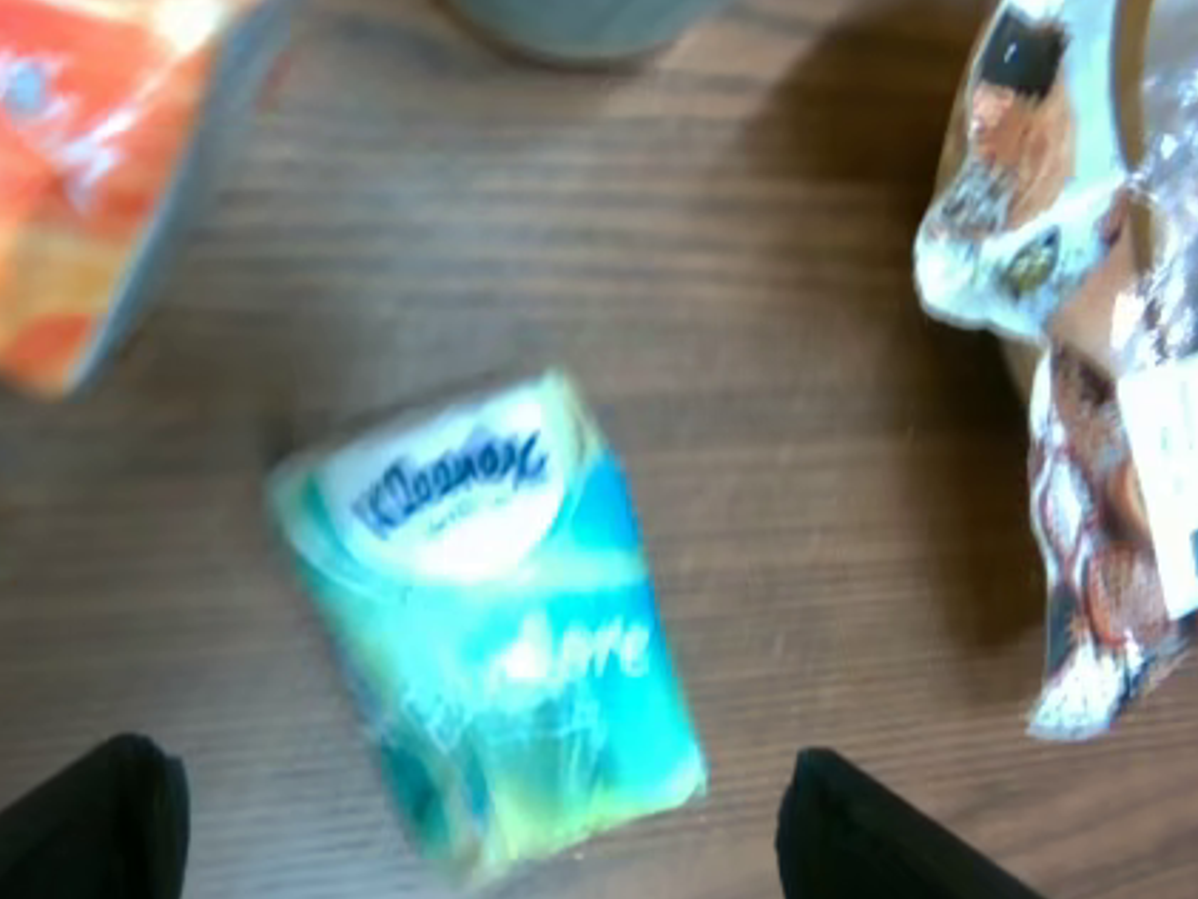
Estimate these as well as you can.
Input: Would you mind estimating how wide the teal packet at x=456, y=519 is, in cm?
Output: roughly 4.9 centimetres
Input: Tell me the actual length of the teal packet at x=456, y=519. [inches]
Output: Roughly 2.9 inches at its longest.
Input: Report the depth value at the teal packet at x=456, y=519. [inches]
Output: Maybe 5.4 inches.
